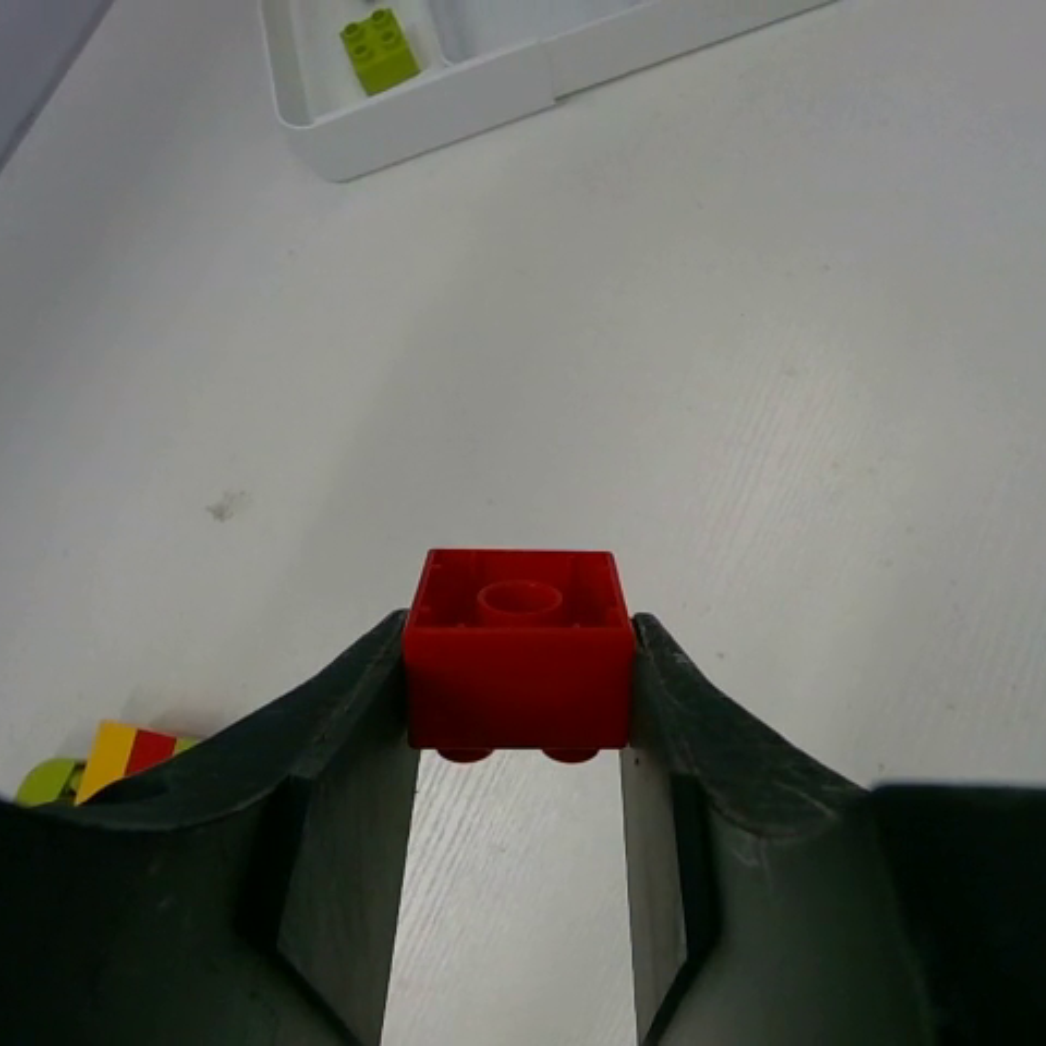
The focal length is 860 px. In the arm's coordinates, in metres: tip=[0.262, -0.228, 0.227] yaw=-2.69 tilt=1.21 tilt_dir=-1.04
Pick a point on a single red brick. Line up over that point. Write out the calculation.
Single red brick: at (517, 652)
Spot straight below the gripper: (517, 633)
Offset right in the image ~ 0.008 m
Offset up in the image ~ -0.009 m
Image right, in the arm's axes = (cos(yaw), sin(yaw)) = (cos(-2.69), sin(-2.69)) = (-0.900, -0.436)
Image up, in the arm's axes = (-sin(yaw), cos(yaw)) = (0.436, -0.900)
Move = offset right * image right + offset up * image up = 0.008 * (-0.900, -0.436) + (-0.009) * (0.436, -0.900) = (-0.011, 0.005) m
Goal = tip + move = (0.262, -0.228) + (-0.011, 0.005) = (0.251, -0.223) m
Length of the move = sqrt((-0.011)**2 + 0.005**2) = 0.012 m
Already lined up (within 0.02 m)? 0.012 < 0.02, so yes
